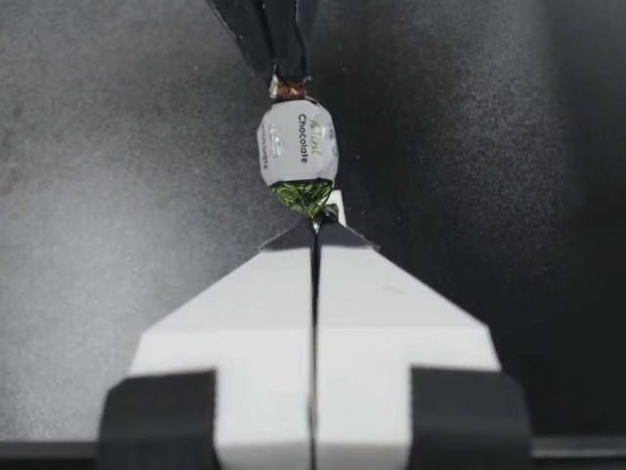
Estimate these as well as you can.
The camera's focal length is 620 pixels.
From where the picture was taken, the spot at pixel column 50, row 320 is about 35 cm away.
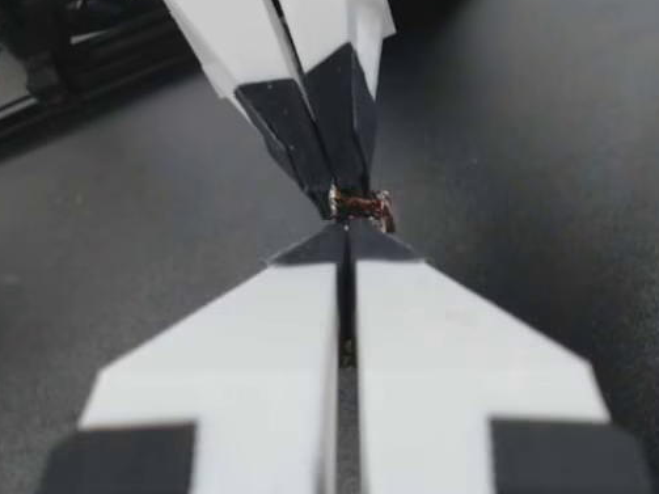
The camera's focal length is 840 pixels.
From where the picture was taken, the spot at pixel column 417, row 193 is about 44 cm away.
